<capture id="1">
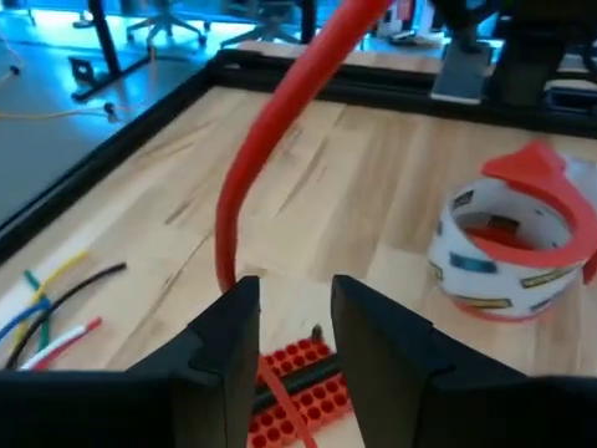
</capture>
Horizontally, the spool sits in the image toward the right.
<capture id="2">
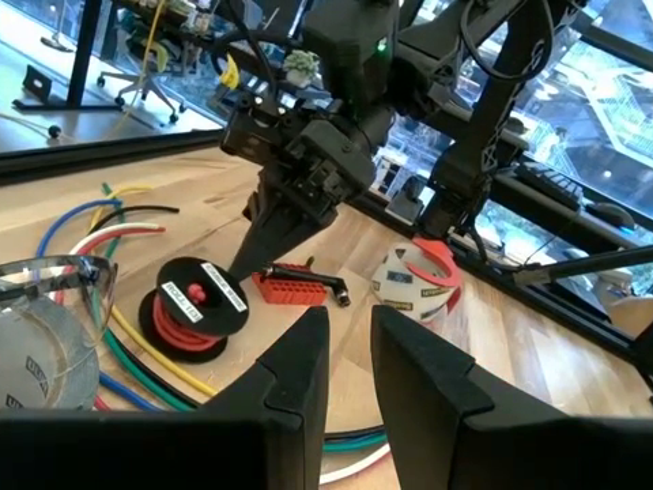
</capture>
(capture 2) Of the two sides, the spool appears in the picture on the left.
